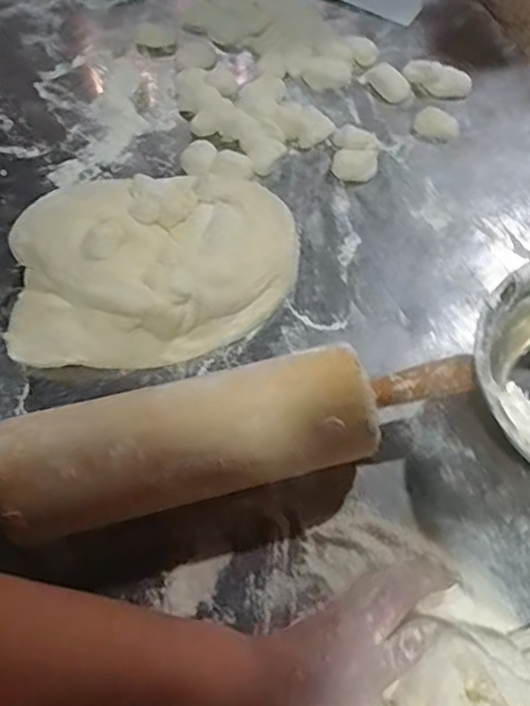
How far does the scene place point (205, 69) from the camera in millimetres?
627

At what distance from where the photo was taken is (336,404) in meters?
0.401

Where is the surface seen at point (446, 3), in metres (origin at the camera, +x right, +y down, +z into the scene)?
(0.210, -0.405, 0.681)

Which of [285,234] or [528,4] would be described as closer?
[285,234]

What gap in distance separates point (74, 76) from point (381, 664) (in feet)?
1.923

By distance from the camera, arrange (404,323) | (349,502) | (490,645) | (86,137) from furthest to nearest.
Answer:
(86,137), (404,323), (349,502), (490,645)

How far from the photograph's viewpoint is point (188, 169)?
1.879ft

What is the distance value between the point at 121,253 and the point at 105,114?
207 millimetres

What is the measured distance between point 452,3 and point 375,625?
2.168 feet

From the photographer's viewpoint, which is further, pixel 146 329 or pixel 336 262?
pixel 336 262

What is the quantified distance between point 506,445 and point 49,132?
49.2 centimetres

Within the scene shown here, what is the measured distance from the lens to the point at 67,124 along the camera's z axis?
603mm

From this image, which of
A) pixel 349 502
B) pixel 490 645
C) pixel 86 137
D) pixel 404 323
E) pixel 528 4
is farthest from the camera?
pixel 528 4

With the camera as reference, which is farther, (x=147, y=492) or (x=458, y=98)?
(x=458, y=98)

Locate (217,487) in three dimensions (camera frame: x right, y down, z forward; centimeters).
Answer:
(-2.9, 8.6, 41.5)

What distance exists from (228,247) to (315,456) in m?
0.186

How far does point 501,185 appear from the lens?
1.914 feet

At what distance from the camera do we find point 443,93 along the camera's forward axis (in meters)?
0.626

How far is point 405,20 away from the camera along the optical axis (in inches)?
26.64

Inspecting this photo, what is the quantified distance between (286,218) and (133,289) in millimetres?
154

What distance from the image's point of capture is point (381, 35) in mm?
666

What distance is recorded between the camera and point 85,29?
650 mm

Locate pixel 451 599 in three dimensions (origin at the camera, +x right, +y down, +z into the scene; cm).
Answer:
(12.5, 16.4, 41.8)
